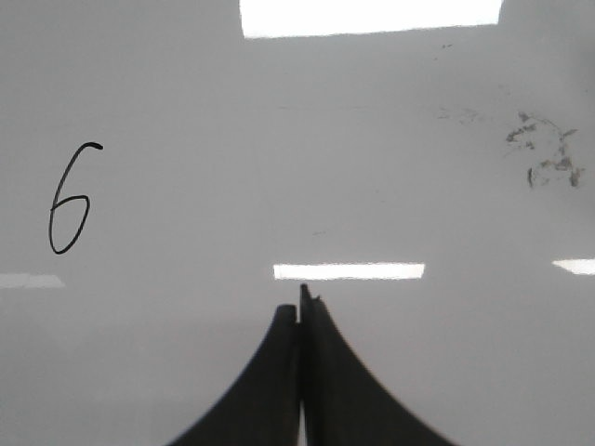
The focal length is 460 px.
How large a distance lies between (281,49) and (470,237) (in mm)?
201

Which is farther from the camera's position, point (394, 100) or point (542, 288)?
point (394, 100)

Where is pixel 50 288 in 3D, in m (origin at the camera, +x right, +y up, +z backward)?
(-0.175, -0.055, -0.331)

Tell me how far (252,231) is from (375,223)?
8.9 centimetres

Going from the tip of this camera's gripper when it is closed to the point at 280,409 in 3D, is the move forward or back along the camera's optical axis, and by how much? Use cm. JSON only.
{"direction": "back", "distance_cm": 4.6}

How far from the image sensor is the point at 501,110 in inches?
13.55

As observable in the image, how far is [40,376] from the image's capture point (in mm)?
319

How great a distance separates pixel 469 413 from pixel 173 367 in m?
0.201

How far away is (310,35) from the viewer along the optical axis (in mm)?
361

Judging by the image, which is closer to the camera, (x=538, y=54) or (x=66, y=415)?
(x=66, y=415)

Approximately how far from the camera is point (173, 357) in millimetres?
319

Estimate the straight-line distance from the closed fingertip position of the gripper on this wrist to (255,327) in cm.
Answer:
21.2

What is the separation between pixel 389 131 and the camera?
0.344m

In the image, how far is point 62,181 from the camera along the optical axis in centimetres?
34.6

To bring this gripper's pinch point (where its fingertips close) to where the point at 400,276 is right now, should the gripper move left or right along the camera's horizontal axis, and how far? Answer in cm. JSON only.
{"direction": "right", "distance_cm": 7.1}

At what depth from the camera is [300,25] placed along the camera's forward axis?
1.191ft

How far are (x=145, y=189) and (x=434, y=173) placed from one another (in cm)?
21.4

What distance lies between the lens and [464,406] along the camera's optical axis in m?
0.305

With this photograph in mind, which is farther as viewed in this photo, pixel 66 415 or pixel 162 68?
pixel 162 68

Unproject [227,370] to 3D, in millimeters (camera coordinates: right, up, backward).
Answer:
(-46, -108, -316)

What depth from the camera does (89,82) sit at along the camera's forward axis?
1.180 feet

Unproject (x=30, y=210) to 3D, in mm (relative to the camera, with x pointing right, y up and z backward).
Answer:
(-196, 1, -343)

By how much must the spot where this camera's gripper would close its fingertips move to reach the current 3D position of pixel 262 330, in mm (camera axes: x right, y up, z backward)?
(-25, -50, -203)

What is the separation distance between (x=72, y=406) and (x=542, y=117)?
392mm

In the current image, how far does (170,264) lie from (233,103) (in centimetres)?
13.0
